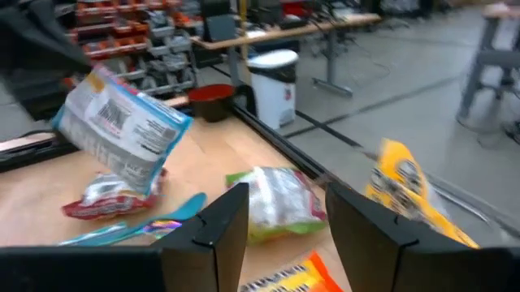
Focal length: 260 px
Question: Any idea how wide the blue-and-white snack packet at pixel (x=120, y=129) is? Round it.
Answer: About 9 cm across.

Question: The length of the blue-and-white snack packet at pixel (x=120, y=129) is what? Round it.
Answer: around 13 cm

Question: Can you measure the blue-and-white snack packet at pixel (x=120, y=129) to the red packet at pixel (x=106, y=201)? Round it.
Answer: 15 cm or so.

